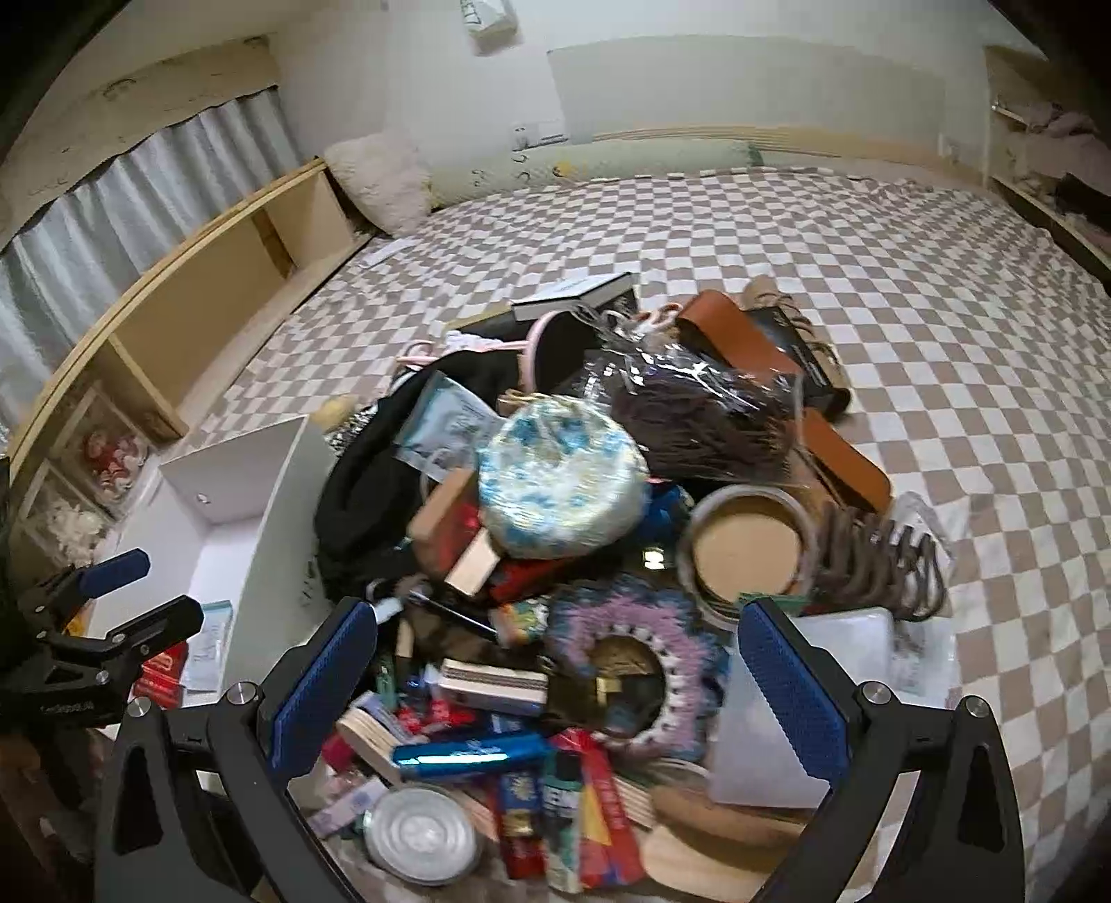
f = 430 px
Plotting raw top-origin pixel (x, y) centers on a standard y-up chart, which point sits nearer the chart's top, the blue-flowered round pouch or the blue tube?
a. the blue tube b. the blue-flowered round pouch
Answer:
a
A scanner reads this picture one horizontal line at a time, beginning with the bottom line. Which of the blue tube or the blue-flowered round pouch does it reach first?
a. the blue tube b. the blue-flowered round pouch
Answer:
a
